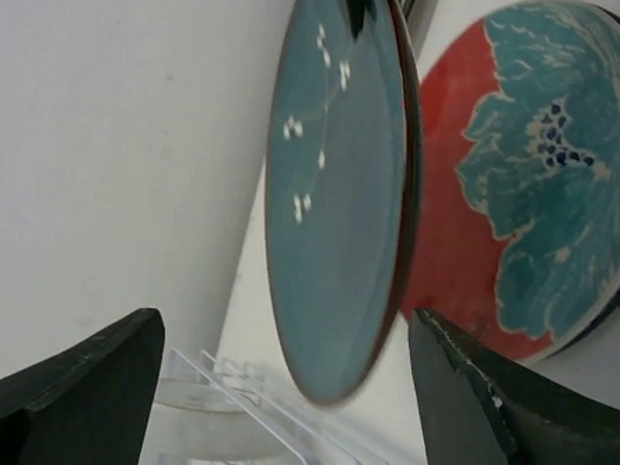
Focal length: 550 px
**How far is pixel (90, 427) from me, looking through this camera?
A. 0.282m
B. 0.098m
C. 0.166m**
B

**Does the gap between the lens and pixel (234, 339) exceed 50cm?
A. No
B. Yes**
B

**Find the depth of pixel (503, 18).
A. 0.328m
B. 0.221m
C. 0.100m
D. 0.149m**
A

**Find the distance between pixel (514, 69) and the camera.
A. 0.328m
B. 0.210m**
A

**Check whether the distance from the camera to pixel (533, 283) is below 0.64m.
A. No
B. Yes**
B

